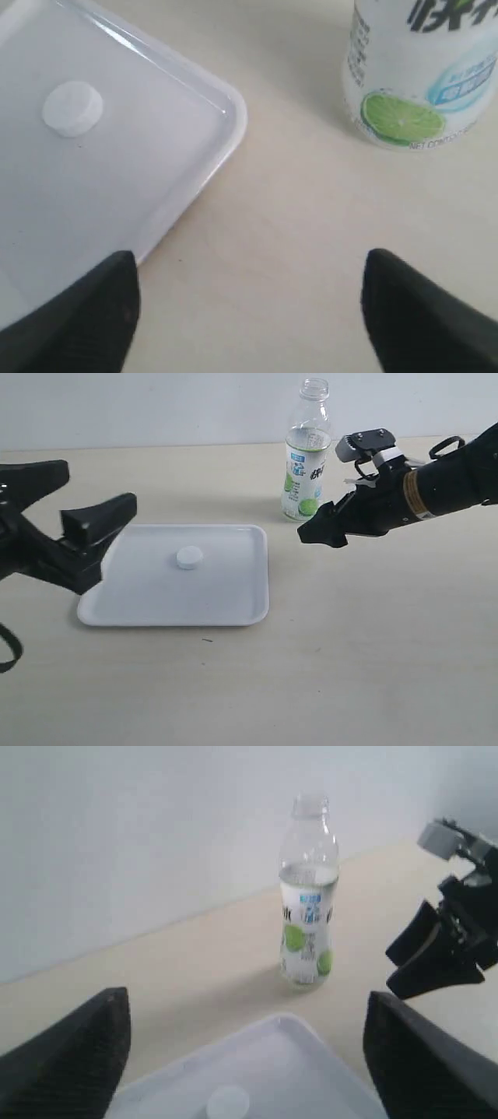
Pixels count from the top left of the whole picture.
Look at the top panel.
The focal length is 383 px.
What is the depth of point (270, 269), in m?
0.194
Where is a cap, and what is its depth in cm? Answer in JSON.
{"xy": [73, 108], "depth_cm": 26.7}
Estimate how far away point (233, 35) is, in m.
0.259
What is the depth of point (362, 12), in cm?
13.9
